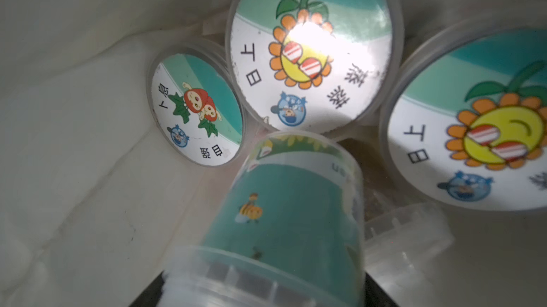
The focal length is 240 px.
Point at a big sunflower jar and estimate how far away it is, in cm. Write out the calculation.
Location: (313, 38)
Edge pixels: (227, 23), (402, 47)
Size in pixels = √((402 − 227)² + (47 − 23)²) = 177 px
Physical size ≈ 8.1 cm
Distance = focal length × physical size / size in pixels = 240 × 8.1 / 177 = 11.0 cm
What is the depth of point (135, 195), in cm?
15.5
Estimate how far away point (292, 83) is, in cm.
11.8
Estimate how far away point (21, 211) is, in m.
0.101
